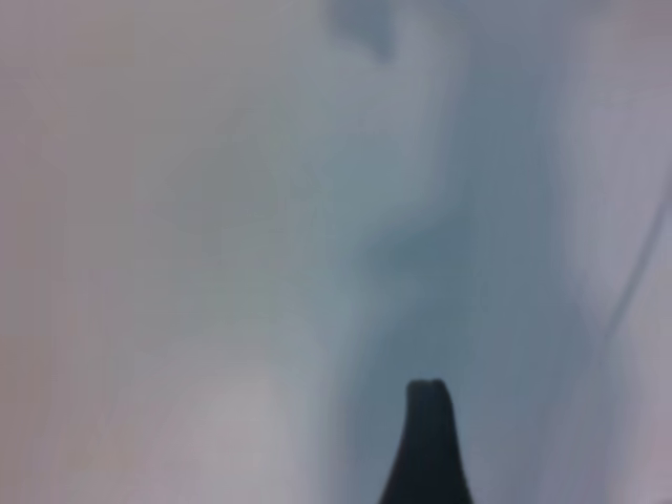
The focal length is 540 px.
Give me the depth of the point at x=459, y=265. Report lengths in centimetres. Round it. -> Approximately 28 centimetres.
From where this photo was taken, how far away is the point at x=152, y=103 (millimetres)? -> 273 millimetres.
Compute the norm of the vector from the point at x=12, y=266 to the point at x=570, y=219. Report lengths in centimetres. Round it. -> About 29 centimetres, straight-line.
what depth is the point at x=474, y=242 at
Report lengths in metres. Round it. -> It's roughly 0.28 metres from the lens.
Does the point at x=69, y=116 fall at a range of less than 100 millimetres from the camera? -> no
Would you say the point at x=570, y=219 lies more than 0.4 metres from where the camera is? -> no
